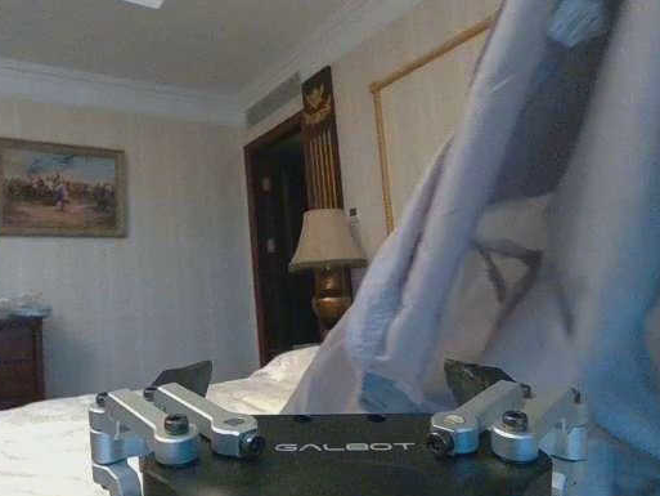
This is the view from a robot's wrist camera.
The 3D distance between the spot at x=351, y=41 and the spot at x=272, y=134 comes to 1.0 m.
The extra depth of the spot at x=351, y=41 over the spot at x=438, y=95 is 0.5 m.
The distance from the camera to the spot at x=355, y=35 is 3.0 m.
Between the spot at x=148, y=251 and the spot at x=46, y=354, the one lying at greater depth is the spot at x=148, y=251.
